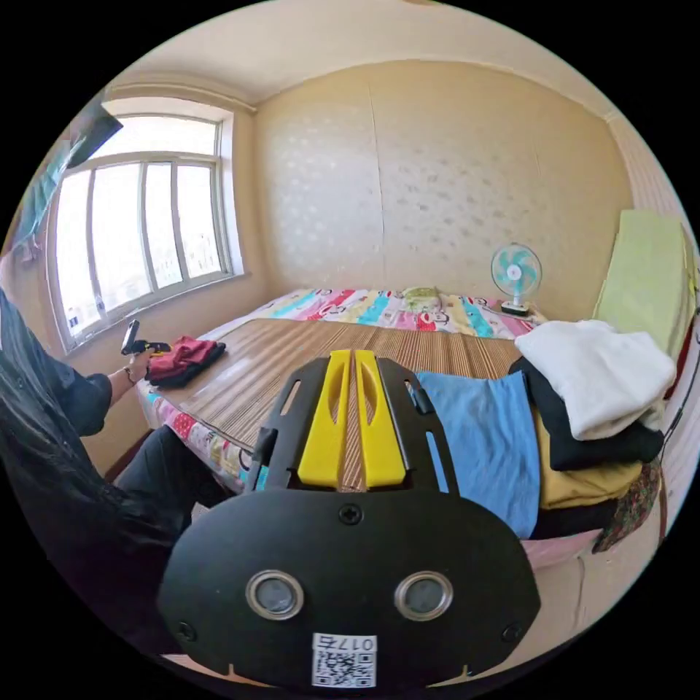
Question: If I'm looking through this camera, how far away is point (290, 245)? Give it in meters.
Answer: 2.004 m

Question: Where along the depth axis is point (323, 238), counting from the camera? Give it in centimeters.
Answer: 185.4 cm

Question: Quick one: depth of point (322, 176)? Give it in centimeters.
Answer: 152.9 cm

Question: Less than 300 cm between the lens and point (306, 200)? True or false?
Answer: True

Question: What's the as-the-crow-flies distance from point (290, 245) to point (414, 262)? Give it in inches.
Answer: 52.7 in

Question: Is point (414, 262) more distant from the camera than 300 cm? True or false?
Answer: False

